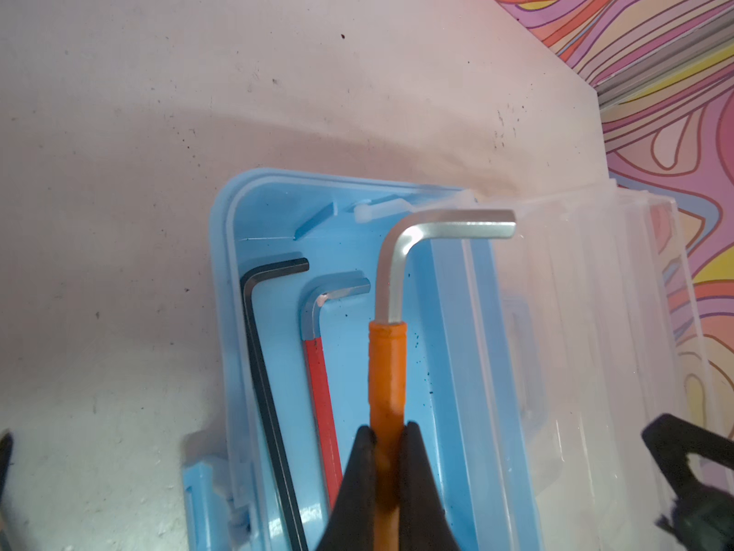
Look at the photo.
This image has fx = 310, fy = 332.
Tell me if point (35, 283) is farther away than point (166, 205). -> No
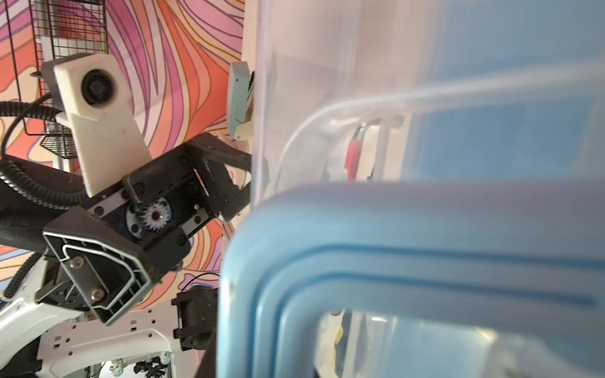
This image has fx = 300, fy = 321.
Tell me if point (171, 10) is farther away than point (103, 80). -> Yes
